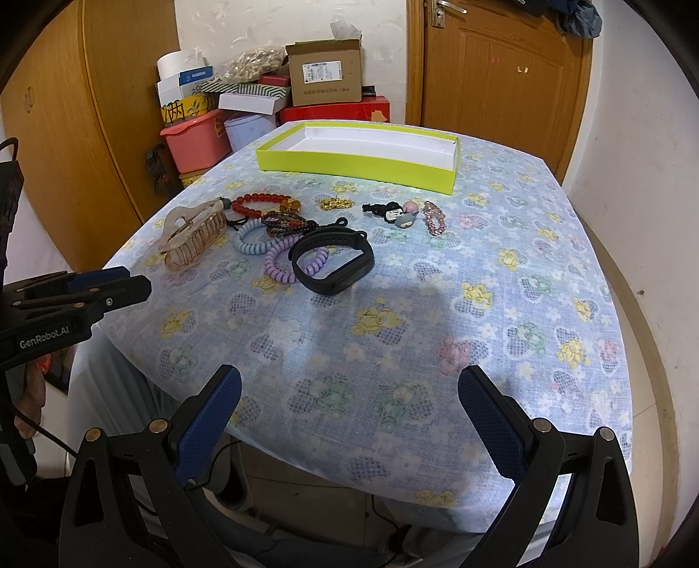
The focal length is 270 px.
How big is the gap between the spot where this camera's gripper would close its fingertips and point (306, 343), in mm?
54

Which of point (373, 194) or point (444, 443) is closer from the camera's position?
point (444, 443)

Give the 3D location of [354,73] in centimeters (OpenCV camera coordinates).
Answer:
(2.5, -74.8, 68.9)

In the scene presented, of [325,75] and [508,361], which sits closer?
[508,361]

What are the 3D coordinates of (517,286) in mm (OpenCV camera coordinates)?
(146, -5, 197)

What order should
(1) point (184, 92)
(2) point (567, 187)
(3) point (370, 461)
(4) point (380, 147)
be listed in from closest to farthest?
(3) point (370, 461) → (4) point (380, 147) → (1) point (184, 92) → (2) point (567, 187)

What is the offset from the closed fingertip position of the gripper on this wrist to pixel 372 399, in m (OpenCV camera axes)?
(0.014, 0.025, 0.019)

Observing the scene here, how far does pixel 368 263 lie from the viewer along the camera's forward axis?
199mm

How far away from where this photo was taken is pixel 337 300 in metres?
0.20

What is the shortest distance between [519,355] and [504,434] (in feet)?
0.38

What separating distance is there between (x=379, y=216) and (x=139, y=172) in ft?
2.95

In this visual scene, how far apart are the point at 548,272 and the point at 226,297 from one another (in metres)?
0.29

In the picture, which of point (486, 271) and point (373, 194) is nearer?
point (486, 271)

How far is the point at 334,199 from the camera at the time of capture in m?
0.28

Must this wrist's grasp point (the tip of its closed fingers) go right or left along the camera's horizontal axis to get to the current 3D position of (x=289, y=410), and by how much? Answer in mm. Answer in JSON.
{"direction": "left", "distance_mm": 35}

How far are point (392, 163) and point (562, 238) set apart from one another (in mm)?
225

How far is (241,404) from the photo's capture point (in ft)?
0.48

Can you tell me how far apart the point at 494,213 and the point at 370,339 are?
21.6 centimetres

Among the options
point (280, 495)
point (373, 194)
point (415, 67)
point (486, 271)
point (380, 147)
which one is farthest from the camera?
point (415, 67)

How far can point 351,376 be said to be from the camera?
15.9cm

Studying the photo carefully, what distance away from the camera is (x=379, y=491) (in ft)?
0.37

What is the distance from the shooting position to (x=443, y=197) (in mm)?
286

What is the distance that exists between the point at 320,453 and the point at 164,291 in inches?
7.83

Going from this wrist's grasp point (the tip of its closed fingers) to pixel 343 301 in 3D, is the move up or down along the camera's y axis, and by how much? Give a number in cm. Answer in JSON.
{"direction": "up", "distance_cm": 3.1}

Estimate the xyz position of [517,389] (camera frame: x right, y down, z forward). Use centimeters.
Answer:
(11.1, 6.3, 14.1)

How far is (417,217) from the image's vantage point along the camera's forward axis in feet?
0.85

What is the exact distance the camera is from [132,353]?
0.17 metres
